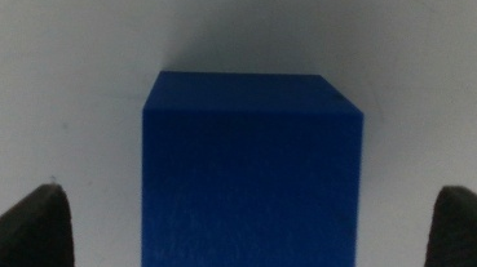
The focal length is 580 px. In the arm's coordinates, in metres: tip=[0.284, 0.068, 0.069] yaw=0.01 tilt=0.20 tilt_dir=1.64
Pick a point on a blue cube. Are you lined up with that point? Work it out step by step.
Blue cube: pixel (252, 134)
Going straight down, the gripper lands at: (245, 189)
Gap right in the image ≈ 0.001 m
Gap up in the image ≈ 0.013 m
Image right, in the arm's axes = (cos(yaw), sin(yaw)) = (cos(0.01), sin(0.01)) = (1.000, 0.010)
Image up, in the arm's axes = (-sin(yaw), cos(yaw)) = (-0.010, 1.000)
Move = gap right × image right + gap up × image up = 0.001 × (1.000, 0.010) + 0.013 × (-0.010, 1.000) = (0.001, 0.013) m
New position = tip + move = (0.284, 0.068) + (0.001, 0.013) = (0.285, 0.081) m
Distance to move = √(0.001² + 0.013²) = 0.013 m
Lined up (within 0.02 m)? 0.013 < 0.02, so yes
